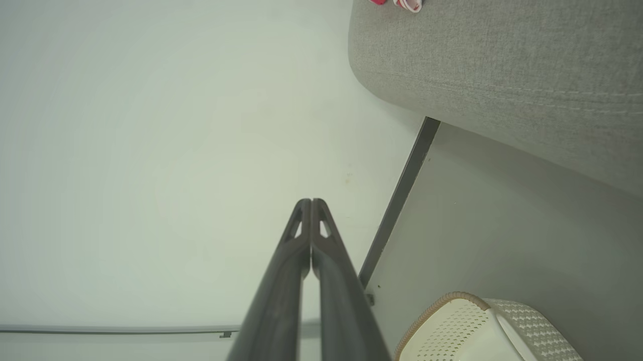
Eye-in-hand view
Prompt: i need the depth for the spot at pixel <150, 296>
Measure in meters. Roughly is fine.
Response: It's 0.76 meters away.

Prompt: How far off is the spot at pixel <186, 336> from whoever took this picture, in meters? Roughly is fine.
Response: The depth is 0.85 meters.

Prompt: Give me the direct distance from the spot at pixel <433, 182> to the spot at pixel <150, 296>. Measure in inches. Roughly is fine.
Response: 36 inches

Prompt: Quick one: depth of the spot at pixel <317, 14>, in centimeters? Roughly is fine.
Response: It's about 48 centimeters away.

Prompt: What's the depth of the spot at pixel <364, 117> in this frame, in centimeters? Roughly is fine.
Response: Roughly 61 centimeters.

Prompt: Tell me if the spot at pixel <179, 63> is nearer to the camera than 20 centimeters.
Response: No.

